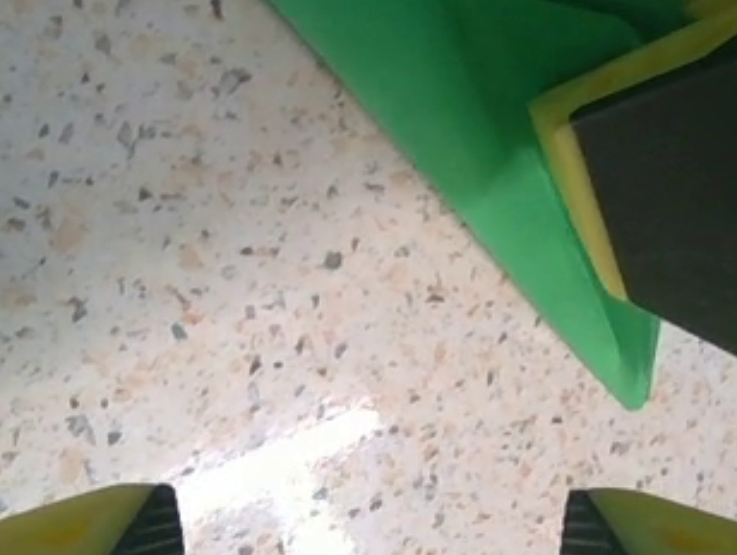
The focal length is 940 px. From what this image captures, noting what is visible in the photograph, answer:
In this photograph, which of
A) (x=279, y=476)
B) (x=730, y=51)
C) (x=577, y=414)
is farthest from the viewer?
(x=577, y=414)

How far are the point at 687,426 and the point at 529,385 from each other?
5.4cm

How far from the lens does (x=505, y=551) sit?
0.648 feet

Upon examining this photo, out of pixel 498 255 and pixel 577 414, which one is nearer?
pixel 498 255

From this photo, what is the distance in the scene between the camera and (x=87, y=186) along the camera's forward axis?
5.54 inches

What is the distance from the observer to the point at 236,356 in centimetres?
15.8

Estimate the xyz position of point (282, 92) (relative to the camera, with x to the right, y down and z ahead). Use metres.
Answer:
(-0.015, -0.032, 0.157)

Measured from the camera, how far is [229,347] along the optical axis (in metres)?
0.157

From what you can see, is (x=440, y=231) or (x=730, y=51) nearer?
(x=730, y=51)

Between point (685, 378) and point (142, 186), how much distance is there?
0.141 meters

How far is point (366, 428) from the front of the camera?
6.88 inches

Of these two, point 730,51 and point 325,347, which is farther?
point 325,347

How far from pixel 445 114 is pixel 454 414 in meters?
0.059

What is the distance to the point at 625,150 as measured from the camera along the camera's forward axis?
0.448 ft

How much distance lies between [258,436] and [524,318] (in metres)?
0.063

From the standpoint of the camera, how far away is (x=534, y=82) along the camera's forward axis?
6.78 inches

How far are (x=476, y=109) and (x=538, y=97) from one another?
0.012 meters

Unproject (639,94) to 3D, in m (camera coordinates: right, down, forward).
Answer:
(0.038, -0.025, 0.129)

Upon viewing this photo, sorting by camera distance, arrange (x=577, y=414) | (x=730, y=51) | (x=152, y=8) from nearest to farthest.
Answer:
(x=730, y=51), (x=152, y=8), (x=577, y=414)

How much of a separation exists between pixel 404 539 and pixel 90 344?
7.4cm

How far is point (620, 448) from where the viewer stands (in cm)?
21.5

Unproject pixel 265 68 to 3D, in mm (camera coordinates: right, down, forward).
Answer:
(-17, -35, 155)

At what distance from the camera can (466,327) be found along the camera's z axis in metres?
0.186
